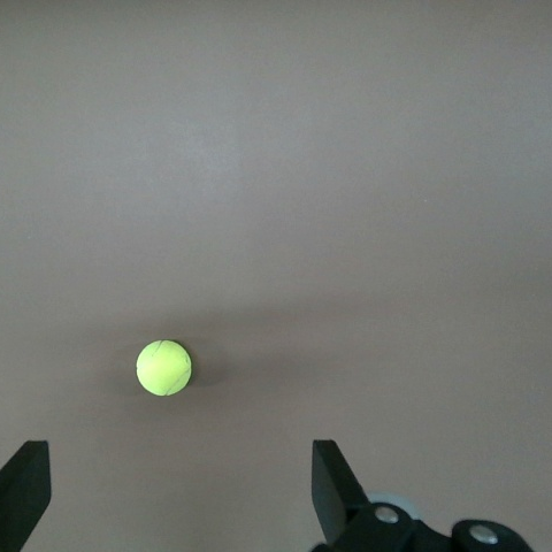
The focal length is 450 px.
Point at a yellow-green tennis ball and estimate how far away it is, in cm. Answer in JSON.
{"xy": [165, 362], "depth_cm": 51.2}
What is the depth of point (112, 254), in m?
0.54
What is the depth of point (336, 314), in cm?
54.7
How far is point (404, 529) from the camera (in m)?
0.10
